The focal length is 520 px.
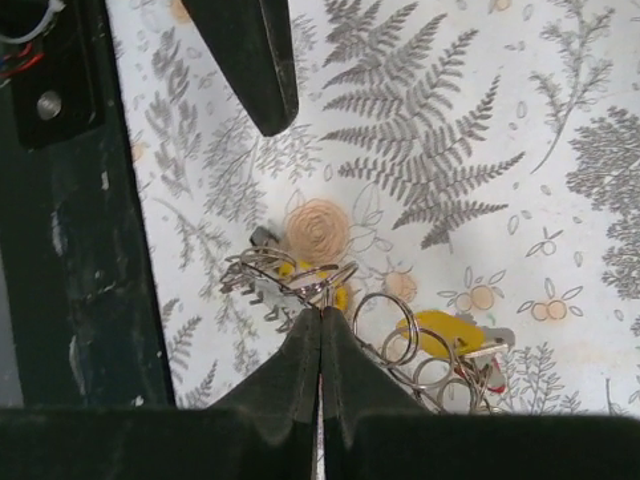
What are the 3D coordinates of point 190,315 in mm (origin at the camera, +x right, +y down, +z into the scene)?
(-81, 48, 327)

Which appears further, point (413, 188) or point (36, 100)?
point (36, 100)

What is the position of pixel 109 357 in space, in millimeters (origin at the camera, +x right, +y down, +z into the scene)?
(-141, 78, 348)

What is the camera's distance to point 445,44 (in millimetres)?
285

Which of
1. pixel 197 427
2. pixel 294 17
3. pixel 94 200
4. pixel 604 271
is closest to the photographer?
pixel 197 427

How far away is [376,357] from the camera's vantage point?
0.290 meters

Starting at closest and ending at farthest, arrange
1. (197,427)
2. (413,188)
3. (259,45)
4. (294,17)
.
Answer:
(197,427), (259,45), (413,188), (294,17)

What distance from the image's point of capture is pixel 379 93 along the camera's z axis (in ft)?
0.970

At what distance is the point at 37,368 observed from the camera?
366mm

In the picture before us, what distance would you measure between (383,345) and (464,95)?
0.142 metres

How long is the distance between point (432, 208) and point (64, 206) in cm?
25.3

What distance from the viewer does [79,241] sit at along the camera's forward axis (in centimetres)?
36.0

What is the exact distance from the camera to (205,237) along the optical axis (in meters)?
0.327

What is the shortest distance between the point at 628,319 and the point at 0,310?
406mm

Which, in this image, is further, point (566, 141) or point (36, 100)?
point (36, 100)

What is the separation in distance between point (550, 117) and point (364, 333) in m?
0.150

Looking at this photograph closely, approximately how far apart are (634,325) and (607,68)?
0.419 feet

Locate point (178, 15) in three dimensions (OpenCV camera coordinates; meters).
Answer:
(-0.092, -0.146, 0.341)

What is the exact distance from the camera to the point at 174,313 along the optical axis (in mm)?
331

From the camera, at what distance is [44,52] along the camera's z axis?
14.53 inches

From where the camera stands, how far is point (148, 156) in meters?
0.343

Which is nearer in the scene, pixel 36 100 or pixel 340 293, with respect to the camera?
pixel 340 293

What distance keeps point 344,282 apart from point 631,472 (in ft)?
0.867
